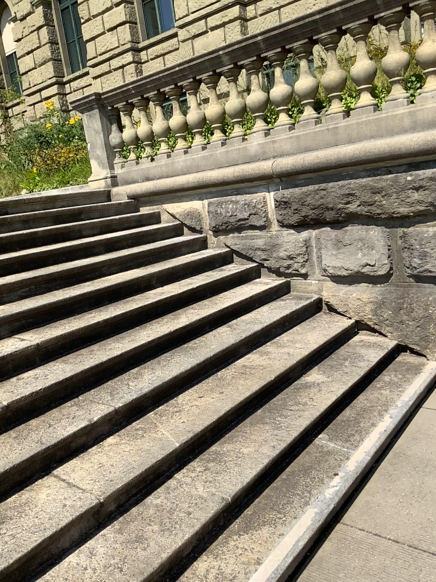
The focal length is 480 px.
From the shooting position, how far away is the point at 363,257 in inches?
154

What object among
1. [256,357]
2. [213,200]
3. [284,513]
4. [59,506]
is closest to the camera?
[59,506]

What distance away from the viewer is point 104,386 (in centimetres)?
273

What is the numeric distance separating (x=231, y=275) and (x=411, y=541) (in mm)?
2730

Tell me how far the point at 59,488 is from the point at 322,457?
4.35 ft

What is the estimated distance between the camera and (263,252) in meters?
4.47

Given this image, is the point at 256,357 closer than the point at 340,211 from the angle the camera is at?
Yes

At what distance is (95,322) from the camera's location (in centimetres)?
331

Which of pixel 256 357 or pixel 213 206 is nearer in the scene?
pixel 256 357

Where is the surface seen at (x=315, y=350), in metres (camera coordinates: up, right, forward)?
(-0.48, 0.73, 3.56)

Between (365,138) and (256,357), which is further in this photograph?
(365,138)

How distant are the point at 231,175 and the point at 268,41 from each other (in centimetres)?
118

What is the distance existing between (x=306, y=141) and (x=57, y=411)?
117 inches

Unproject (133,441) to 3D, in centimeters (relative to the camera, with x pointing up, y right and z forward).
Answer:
(-78, -41, 241)

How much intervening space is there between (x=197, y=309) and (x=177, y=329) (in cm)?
34

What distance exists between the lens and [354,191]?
381cm

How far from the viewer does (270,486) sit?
2.38 m

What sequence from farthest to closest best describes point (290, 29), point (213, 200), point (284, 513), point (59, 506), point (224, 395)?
point (213, 200), point (290, 29), point (224, 395), point (284, 513), point (59, 506)

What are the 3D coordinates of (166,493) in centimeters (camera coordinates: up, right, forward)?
(-95, -23, 220)

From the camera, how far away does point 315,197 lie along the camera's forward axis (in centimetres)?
402

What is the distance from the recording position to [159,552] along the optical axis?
1.81 metres

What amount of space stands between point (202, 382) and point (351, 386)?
3.40ft

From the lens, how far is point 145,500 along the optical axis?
216cm
